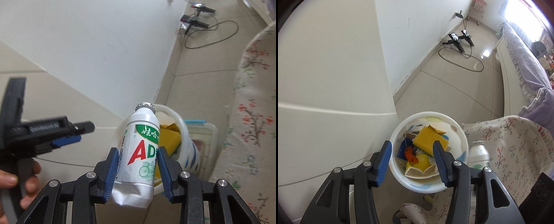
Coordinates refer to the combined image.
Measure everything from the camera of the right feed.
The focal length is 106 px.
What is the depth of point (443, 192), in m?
0.261
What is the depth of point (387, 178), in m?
0.443
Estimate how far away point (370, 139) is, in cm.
20.3
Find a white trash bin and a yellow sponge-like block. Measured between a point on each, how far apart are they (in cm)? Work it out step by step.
White trash bin: pixel (457, 143), depth ≈ 24.3 cm
Yellow sponge-like block: pixel (429, 139), depth ≈ 26.7 cm
Difference in the image plane ≈ 6.8 cm
Depth difference = 26.7 - 24.3 = 2.4 cm
Straight-line distance = √(difference in the image plane² + depth difference²) = √(6.8² + 2.4²) = 7.2 cm
